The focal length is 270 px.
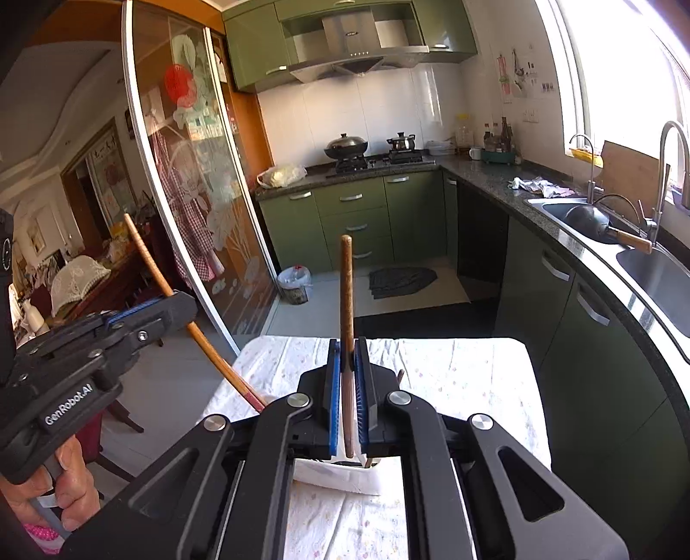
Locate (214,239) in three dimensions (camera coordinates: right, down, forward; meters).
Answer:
(-0.675, -0.239, 1.276)

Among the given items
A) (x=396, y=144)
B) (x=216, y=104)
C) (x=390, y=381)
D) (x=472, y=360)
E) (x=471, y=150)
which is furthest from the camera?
(x=396, y=144)

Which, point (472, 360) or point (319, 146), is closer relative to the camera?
point (472, 360)

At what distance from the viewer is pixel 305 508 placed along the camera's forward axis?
0.869 feet

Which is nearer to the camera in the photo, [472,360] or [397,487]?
[397,487]

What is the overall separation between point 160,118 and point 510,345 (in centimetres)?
148.6

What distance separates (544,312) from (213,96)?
1.993 m

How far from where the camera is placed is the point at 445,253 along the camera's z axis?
192.7 centimetres

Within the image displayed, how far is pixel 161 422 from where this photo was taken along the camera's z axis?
1160 millimetres

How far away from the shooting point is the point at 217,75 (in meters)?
1.184

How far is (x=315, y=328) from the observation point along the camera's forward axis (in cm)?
169.3

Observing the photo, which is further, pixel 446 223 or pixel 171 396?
pixel 446 223

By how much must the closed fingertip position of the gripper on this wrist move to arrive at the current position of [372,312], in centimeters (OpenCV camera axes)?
(19.0, 14.7, 157.5)

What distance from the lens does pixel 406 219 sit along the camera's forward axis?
5.839 ft

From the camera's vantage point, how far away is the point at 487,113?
145.9cm

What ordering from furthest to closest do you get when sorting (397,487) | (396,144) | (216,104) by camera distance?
(396,144) > (216,104) > (397,487)

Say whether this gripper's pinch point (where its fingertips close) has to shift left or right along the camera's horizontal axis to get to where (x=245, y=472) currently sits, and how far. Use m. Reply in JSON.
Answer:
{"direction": "left", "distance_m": 0.026}

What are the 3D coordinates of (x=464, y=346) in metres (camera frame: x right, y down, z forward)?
(0.229, 0.116, 0.456)

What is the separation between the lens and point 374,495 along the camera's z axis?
0.888ft

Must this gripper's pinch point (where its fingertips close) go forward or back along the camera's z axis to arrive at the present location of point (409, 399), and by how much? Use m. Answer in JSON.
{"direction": "back", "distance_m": 0.048}

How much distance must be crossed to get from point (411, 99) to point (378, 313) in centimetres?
174.5

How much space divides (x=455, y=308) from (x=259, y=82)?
82.06 inches

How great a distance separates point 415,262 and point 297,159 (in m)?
1.316

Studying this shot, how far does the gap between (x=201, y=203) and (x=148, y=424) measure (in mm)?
1370

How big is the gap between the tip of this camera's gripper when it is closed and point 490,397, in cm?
35.6

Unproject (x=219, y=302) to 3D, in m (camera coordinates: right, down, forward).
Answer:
(-0.630, 0.092, 1.251)

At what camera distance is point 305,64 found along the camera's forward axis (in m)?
1.274
